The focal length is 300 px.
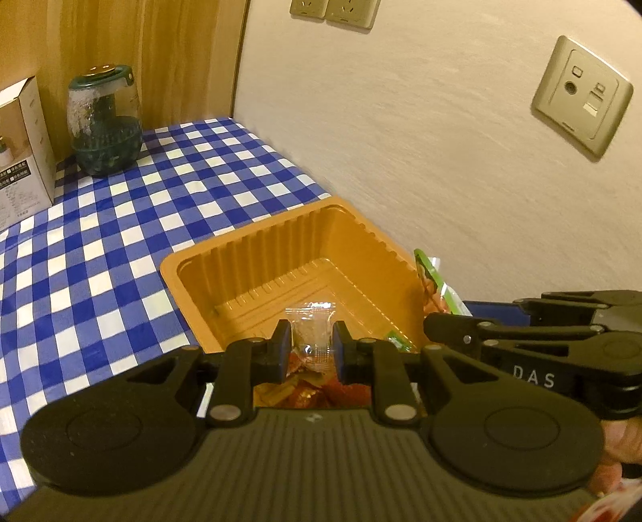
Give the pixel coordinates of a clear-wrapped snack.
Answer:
[311, 335]

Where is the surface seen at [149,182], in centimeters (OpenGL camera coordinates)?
(-24.3, 10.6, -38.8)

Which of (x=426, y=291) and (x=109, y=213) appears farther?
(x=109, y=213)

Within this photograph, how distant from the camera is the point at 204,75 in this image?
0.480 metres

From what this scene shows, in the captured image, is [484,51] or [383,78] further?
[383,78]

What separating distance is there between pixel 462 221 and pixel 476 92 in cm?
14.4

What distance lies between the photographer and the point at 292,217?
296 millimetres

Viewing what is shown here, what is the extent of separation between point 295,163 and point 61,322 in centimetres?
42.0

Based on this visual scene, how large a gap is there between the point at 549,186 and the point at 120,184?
1.759 ft

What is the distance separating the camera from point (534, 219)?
0.236m

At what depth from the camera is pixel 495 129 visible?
236 mm

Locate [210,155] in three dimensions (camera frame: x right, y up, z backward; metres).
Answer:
(-0.171, 0.164, -0.464)

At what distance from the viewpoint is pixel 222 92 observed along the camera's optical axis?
1.753ft

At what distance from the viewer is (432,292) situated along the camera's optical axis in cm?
18.3

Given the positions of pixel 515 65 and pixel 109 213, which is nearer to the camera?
pixel 515 65

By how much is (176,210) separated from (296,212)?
0.563 feet

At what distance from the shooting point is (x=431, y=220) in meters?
0.336

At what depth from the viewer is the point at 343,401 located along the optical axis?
21.2 cm
